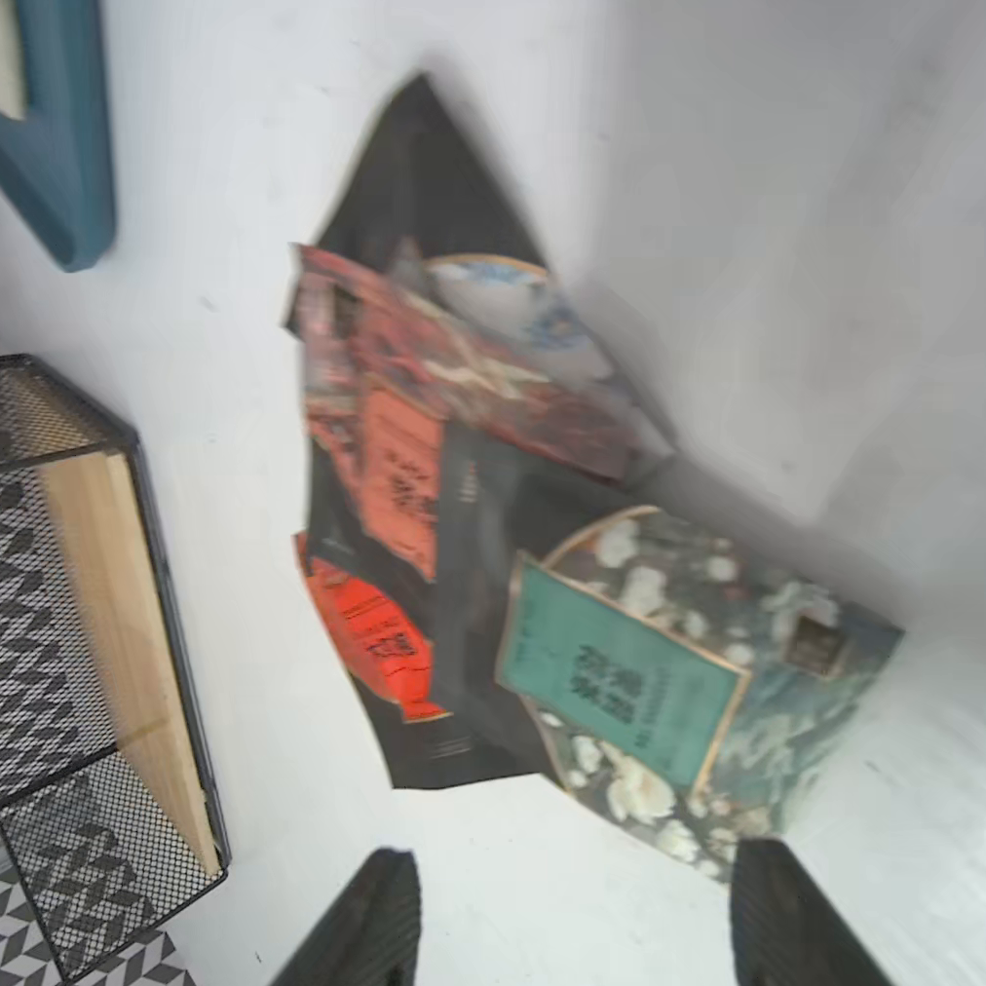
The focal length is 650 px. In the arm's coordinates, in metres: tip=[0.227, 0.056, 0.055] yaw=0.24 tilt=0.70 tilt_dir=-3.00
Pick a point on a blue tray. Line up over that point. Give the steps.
Blue tray: at (47, 157)
Going straight down, the gripper lands at: (656, 718)
Offset right in the picture ≈ -0.292 m
Offset up in the picture ≈ 0.096 m
Picture right, in the arm's axes = (cos(yaw), sin(yaw)) = (cos(0.24), sin(0.24)) = (0.971, 0.238)
Picture up, in the arm's axes = (-sin(yaw), cos(yaw)) = (-0.238, 0.971)
Move = offset right · picture right + offset up · picture up = -0.292 · (0.971, 0.238) + 0.096 · (-0.238, 0.971) = (-0.306, 0.024) m
Target = tip + move = (0.227, 0.056) + (-0.306, 0.024) = (-0.079, 0.080) m
Distance to move = √((-0.306)² + 0.024²) = 0.307 m
Lined up before moving (within 0.02 m)? 0.307 ≥ 0.02, so no
